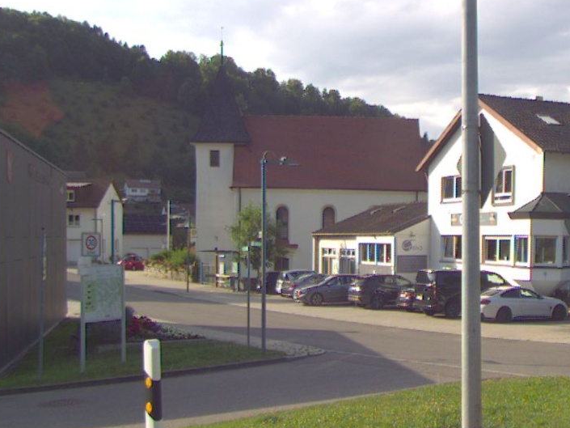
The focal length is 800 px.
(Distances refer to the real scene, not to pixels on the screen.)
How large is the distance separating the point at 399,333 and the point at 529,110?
18427 mm

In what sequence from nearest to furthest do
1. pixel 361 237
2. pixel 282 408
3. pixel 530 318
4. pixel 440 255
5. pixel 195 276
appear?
pixel 282 408, pixel 530 318, pixel 440 255, pixel 361 237, pixel 195 276

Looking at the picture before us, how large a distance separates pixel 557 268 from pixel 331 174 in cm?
3572

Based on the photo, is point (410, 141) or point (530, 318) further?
point (410, 141)

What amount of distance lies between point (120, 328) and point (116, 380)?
18.6 feet

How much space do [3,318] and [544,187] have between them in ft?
77.3

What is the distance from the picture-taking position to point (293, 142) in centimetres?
7021

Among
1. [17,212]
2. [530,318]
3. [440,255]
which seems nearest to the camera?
[17,212]

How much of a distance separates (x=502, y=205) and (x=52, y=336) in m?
21.6

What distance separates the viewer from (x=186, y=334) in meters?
23.1

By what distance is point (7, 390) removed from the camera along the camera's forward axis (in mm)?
16268

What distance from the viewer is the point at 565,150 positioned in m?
35.2

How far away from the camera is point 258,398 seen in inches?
537

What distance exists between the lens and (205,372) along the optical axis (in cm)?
1693

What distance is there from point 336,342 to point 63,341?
332 inches

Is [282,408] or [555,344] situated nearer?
[282,408]

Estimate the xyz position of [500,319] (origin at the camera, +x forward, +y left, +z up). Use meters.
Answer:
(29.35, -8.17, -3.80)

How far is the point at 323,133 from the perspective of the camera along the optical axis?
232 ft

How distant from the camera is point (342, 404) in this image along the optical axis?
11.3m

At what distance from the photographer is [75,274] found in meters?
18.2

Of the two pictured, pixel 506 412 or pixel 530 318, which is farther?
pixel 530 318

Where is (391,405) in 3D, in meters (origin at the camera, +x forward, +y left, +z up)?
(11.03, -1.51, -2.61)

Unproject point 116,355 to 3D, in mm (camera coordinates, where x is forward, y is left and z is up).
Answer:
(19422, 4056, -3306)
